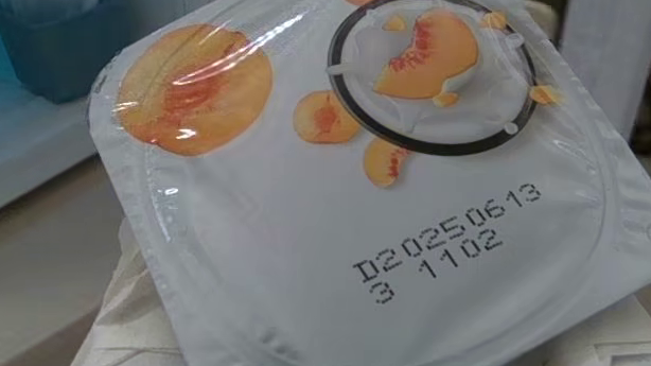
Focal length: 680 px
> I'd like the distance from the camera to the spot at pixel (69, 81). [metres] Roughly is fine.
Roughly 0.58 m from the viewpoint.
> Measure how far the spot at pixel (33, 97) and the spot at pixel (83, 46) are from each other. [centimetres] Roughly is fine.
I'd say 8 cm.
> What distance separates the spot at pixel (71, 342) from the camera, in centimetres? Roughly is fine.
47 cm or so.
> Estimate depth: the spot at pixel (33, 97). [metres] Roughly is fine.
0.60 m or so.
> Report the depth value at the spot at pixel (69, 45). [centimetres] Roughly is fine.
Looks like 56 cm.
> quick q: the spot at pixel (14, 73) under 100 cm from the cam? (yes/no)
yes
